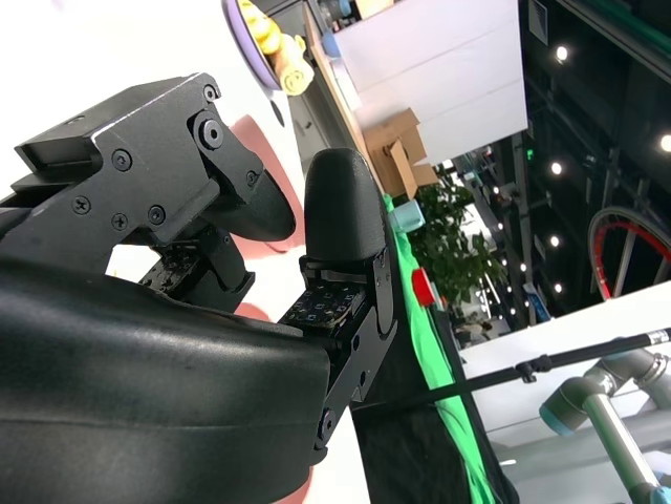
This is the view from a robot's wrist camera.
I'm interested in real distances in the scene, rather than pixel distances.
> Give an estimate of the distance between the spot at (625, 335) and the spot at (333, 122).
approximately 159.4cm
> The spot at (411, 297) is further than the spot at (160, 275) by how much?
approximately 89.5cm
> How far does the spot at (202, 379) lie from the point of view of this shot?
approximately 6.8cm
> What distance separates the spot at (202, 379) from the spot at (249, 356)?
approximately 1.0cm
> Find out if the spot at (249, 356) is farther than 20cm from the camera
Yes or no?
no
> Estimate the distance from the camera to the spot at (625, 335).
approximately 175.9cm
